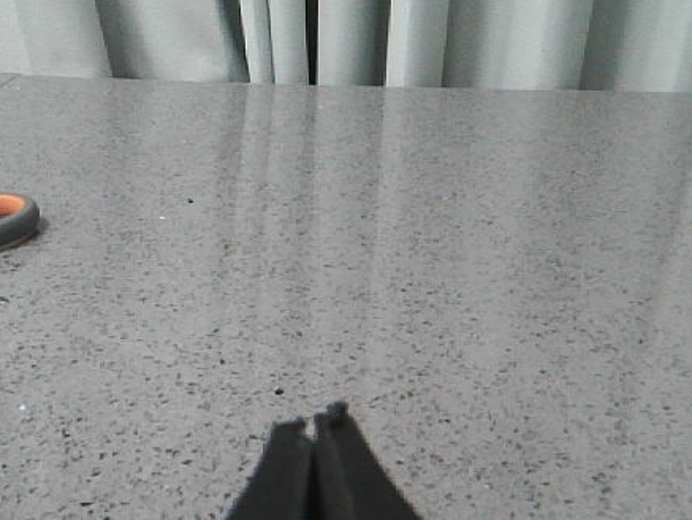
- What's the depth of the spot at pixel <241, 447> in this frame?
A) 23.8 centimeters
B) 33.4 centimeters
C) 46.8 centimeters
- A)
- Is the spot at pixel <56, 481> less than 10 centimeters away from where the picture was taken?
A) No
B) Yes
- A)
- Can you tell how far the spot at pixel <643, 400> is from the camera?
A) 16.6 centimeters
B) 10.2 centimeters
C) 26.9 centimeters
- C)
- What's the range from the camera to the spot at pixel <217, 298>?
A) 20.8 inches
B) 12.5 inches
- B)
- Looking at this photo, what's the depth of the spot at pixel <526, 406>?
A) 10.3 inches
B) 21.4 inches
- A)
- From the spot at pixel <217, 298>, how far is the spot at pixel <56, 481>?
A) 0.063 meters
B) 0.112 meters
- B)
